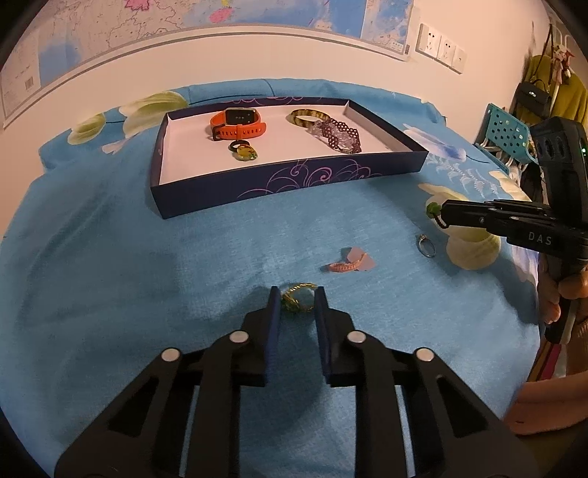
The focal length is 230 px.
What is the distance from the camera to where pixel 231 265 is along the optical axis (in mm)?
140

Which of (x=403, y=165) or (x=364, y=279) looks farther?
(x=403, y=165)

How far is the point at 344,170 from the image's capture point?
201 millimetres

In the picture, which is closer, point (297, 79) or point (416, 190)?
point (416, 190)

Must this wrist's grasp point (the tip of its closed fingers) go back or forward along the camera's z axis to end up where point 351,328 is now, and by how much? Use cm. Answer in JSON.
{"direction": "back", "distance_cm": 4.6}

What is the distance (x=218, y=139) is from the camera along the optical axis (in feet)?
0.787

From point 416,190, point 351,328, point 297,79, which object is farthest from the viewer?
point 297,79

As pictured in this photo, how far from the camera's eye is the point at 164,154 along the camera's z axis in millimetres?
205

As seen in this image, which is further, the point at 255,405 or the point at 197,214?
the point at 197,214

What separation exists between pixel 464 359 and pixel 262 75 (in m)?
0.472

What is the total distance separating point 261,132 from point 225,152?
0.055 m

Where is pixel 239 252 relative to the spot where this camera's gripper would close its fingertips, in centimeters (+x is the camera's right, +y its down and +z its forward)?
(-3.7, -2.5, 1.6)

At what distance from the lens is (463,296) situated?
0.460 ft

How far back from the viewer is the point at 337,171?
19.8cm

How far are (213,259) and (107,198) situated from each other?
14.4cm

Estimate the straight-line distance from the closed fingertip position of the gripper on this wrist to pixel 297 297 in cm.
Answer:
0.2

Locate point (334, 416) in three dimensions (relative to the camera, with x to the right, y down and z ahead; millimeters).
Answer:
(19, 91, 87)

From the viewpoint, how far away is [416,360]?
60mm

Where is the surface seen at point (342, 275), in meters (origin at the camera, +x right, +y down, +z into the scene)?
(0.030, 0.025, 0.145)

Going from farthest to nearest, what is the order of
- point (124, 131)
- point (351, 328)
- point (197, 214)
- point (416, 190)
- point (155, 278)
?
1. point (124, 131)
2. point (416, 190)
3. point (197, 214)
4. point (155, 278)
5. point (351, 328)

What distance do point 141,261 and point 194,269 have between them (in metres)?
0.042

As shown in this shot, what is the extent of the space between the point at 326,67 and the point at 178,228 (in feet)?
1.363

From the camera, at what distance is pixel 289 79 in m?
0.348

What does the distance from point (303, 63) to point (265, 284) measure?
0.411 meters

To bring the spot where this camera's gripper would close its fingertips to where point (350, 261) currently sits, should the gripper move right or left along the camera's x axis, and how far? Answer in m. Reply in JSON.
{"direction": "right", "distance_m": 0.038}

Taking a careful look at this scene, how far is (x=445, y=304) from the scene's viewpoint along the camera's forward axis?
0.444 feet

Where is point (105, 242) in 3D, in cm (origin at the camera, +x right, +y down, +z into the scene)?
(-15.2, 0.4, 13.3)
